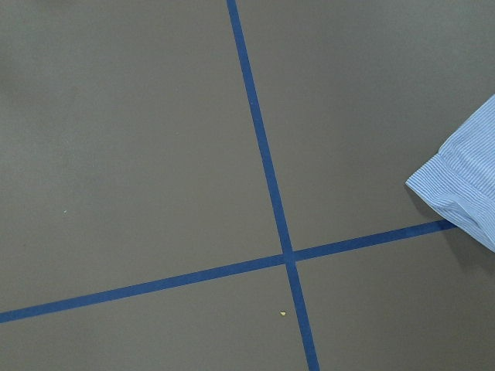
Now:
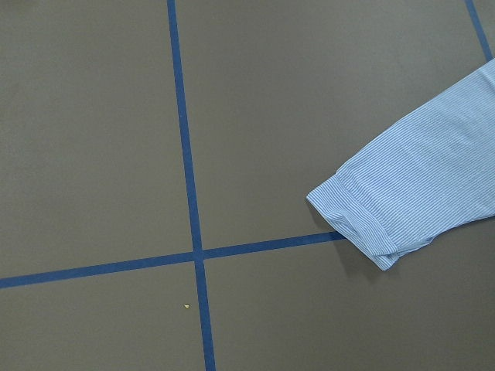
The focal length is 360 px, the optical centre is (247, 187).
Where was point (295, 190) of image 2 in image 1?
[392, 177]
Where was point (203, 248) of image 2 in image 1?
[294, 249]
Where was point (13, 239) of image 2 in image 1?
[93, 253]
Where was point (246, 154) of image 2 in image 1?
[330, 140]
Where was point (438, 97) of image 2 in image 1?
out of view
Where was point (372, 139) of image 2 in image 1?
[477, 107]
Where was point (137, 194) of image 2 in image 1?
[215, 195]
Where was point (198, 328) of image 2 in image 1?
[298, 337]
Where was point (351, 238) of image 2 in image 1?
[464, 226]
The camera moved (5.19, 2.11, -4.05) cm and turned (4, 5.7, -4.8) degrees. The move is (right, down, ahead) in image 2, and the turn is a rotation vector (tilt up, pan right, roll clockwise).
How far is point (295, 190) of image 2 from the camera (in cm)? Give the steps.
Match in image 1: (392, 177)
Lens distortion: small
With the camera's turn undone = (392, 177) rotated by (-4, -5.7, 4.8) degrees = (351, 212)
Parallax in x = 351 - 295 = 56 px
Pixels from centre = 351 - 247 = 104 px
Depth = (focal length × move right - pixels from centre × move ahead) / parallax = (360 × 5.19 - 104 × (-4.05)) / 56 = (1868.4 - (-421.2)) / 56 = 2289.6 / 56 = 40.9 cm
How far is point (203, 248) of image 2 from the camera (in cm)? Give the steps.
Match in image 1: (294, 249)
Lens distortion: small
With the camera's turn undone = (294, 249) rotated by (-4, -5.7, 4.8) degrees = (252, 277)
Parallax in x = 252 - 203 = 49 px
Pixels from centre = 252 - 247 = 5 px
Depth = (focal length × move right - pixels from centre × move ahead) / parallax = (360 × 5.19 - 5 × (-4.05)) / 49 = (1868.4 - (-20.25)) / 49 = 1888.65 / 49 = 38.5 cm
